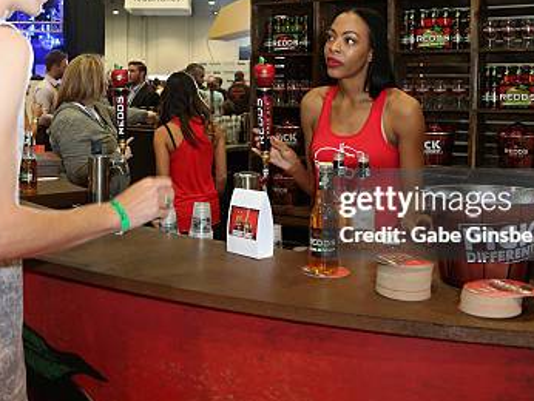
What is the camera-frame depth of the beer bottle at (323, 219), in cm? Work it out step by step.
Edges: (322, 162), (321, 277)
Physical size across the view: about 28.2 cm
Size in the image = sqrt((322 - 321)^2 + (277 - 162)^2) = 115 px
Focal length: about 720 px
Depth = focal length * physical size / size in the image = 720 * 28.2 / 115 = 176.6 cm
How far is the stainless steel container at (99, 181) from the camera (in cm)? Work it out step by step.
Edges: (99, 153), (98, 203)
Physical size across the view: about 18.3 cm
Size in the image = sqrt((99 - 98)^2 + (203 - 153)^2) = 50 px
Depth = focal length * physical size / size in the image = 720 * 18.3 / 50 = 263.5 cm
